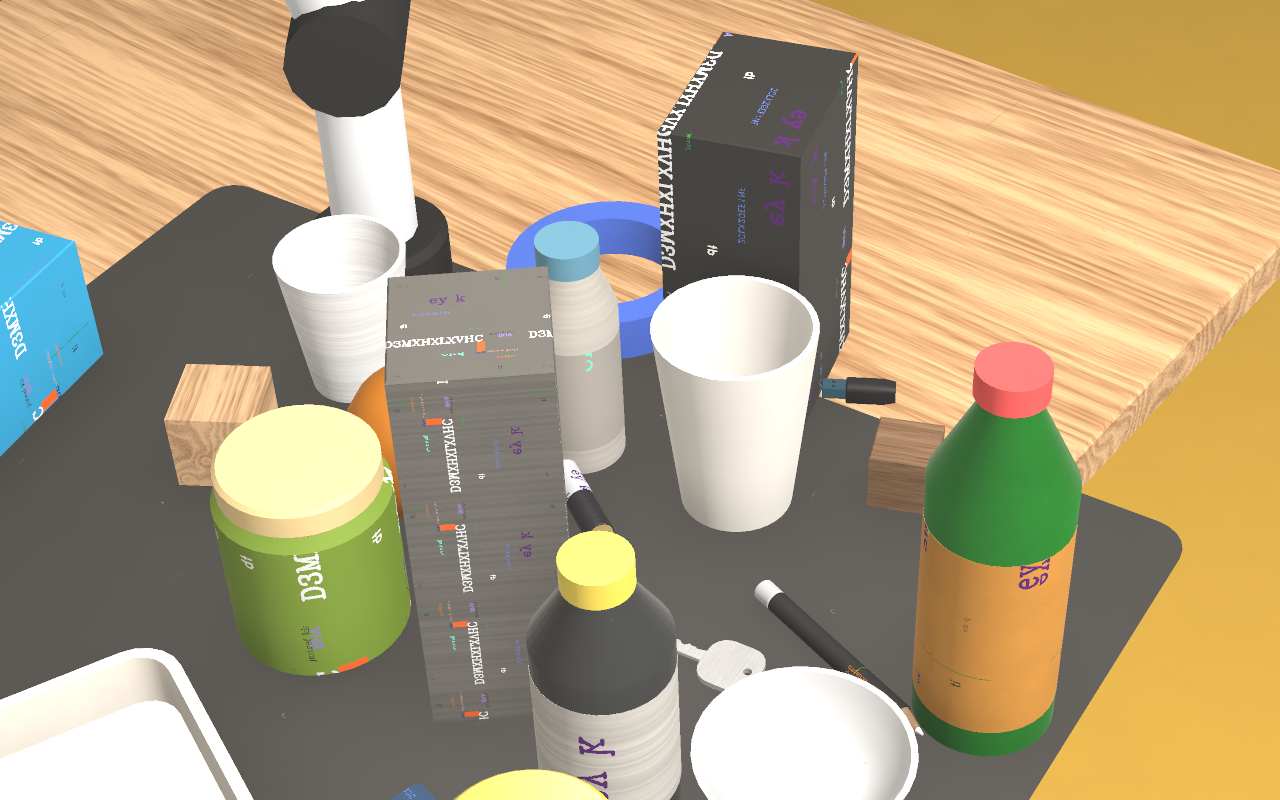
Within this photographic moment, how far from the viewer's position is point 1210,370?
2090 mm

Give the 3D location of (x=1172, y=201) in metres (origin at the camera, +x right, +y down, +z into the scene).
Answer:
(0.299, -0.112, 1.230)

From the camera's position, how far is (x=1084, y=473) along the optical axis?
1088 millimetres

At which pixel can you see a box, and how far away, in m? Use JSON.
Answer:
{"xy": [765, 177], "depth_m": 0.989}

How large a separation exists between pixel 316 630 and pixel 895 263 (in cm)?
41.1

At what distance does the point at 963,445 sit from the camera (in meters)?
0.846

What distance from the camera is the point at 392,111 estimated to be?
1116 mm

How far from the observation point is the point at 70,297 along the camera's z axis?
1.118m

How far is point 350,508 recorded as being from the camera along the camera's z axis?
922 mm

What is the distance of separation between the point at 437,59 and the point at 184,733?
0.559 metres

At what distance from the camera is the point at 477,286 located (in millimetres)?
872

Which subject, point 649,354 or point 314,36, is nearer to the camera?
point 314,36

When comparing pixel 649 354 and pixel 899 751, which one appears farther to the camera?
pixel 649 354

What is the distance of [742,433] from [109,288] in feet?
1.338

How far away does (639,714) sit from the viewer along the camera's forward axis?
85.0 centimetres

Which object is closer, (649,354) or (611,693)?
(611,693)

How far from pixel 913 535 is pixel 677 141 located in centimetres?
21.7

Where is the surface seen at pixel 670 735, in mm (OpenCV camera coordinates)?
(12, 134, 876)

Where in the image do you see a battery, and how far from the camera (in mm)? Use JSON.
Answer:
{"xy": [583, 501], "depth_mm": 1037}
